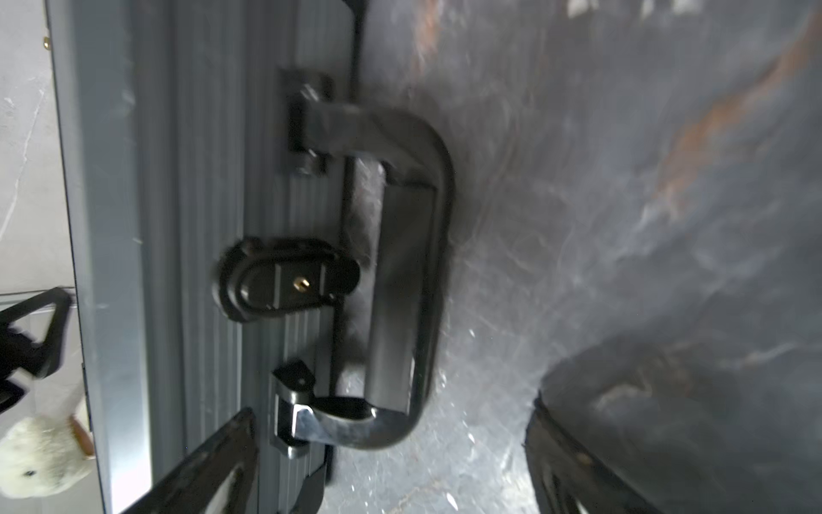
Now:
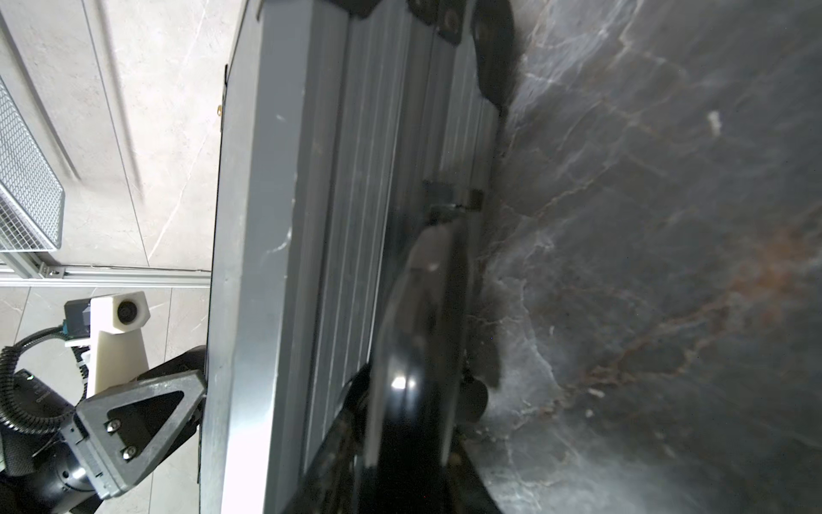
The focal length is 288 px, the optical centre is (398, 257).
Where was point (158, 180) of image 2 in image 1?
out of view
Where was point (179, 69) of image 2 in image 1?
out of view
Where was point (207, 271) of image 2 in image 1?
[74, 286]
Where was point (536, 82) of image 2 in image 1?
out of view
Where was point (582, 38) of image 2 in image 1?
out of view
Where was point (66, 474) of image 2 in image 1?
out of view
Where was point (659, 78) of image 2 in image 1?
out of view
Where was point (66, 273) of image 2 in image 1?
out of view
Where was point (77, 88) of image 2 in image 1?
out of view
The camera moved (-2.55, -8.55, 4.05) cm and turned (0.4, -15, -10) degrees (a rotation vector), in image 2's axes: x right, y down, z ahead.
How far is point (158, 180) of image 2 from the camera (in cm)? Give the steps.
In image 1: out of view, so can't triangulate
Depth by eye ≈ 49.3 cm
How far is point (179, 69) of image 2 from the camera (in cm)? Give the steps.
In image 1: out of view, so can't triangulate
Depth by eye ≈ 34.8 cm
